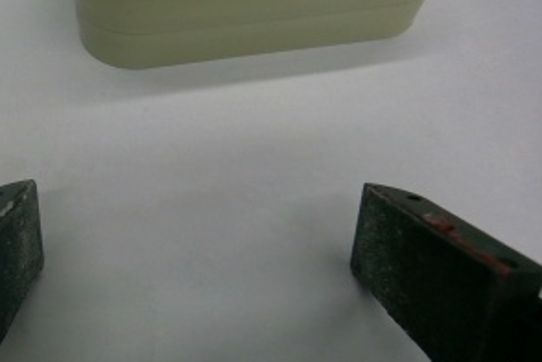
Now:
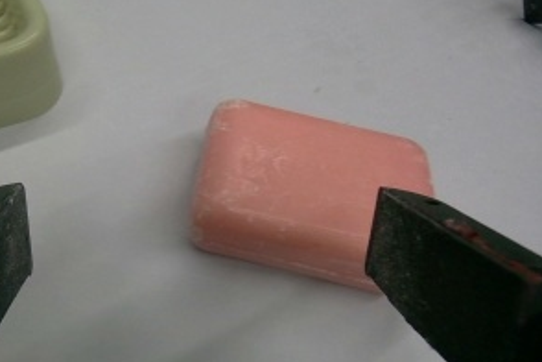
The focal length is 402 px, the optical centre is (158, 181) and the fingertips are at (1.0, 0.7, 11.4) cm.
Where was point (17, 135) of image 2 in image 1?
[366, 55]
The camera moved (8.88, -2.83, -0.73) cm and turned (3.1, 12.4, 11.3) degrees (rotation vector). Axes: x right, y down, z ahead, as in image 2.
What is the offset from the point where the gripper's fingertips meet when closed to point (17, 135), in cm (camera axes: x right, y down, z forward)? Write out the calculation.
In image 1: (366, 55)
Lens distortion: small
Without the rotation = (366, 55) rotated by (-3.1, -12.4, -11.3) degrees = (240, 60)
Disparity in x = 240 − 17 = 223 px
Pixels from centre = 240 − 158 = 82 px
Depth = (focal length × move right − pixels from centre × move ahead) ÷ disparity = (402 × 8.88 − 82 × (-0.73)) ÷ 223 = (3569.76 − (-59.86)) ÷ 223 = 3629.62 ÷ 223 = 16.3 cm
Right of the camera = (x − centre x) × depth ÷ focal length = (17 − 158) × 16.3 ÷ 402 = -5.7 cm
Down from the camera = (y − centre y) × depth ÷ focal length = (135 − 181) × 16.3 ÷ 402 = -1.9 cm
Offset = (right, down, depth) − fingertips = (-5.7, -1.9, 16.3) − (1.0, 0.7, 11.4) = (-6.7, -2.6, 4.9) cm
Between the fingers? no
